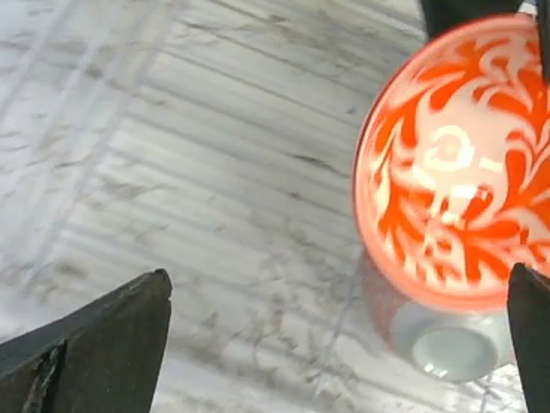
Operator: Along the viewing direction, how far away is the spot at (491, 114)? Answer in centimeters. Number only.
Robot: 24.2
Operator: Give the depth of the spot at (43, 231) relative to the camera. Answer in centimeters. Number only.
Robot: 40.4
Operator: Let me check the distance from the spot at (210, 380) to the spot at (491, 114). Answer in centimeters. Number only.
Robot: 24.4
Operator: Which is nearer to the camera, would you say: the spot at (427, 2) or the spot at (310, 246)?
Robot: spot at (427, 2)
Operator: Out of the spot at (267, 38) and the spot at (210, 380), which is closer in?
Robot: spot at (210, 380)
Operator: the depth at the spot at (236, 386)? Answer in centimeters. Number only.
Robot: 38.0
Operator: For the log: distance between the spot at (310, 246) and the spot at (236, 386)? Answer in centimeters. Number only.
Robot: 10.7
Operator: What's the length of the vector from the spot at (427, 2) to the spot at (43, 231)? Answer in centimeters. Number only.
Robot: 28.5
